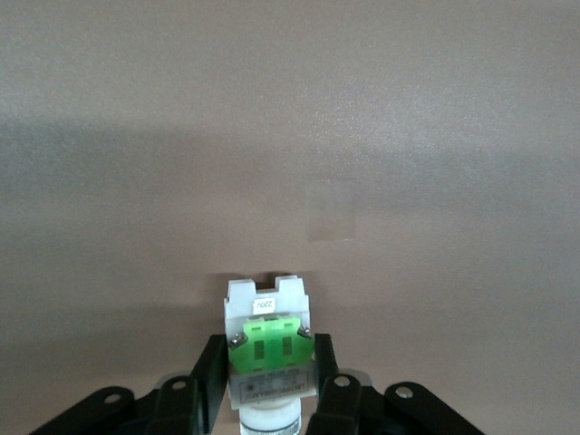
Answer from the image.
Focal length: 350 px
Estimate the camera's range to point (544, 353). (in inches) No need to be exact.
Around 8 in.

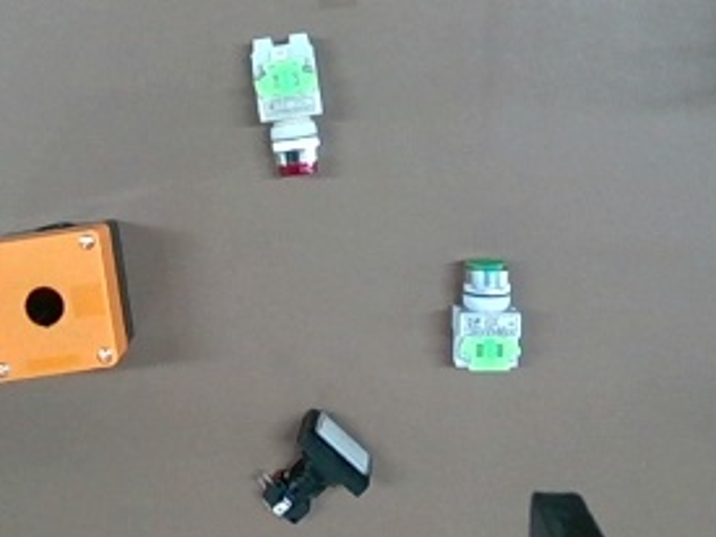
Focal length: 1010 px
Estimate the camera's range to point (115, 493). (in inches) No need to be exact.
Around 25 in.

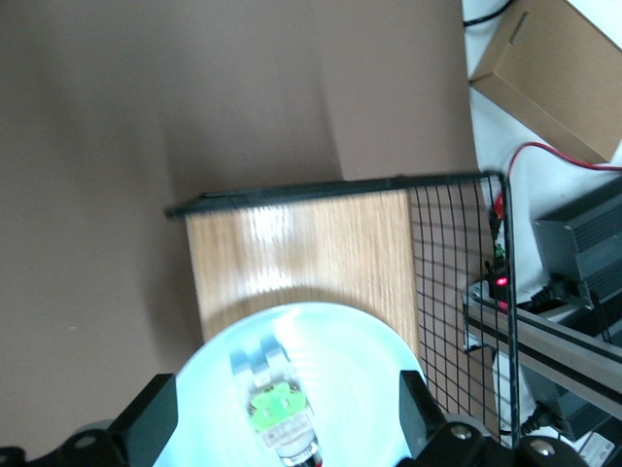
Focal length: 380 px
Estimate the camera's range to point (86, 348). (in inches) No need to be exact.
Around 15 in.

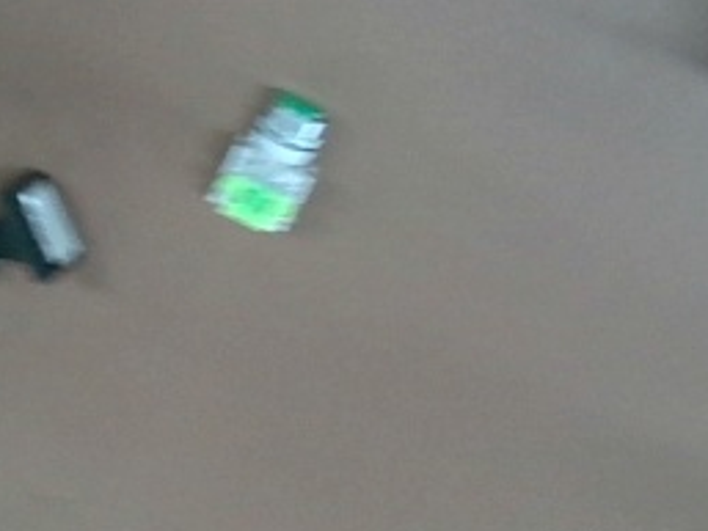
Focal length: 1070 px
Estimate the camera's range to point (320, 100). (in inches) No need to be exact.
Around 21 in.

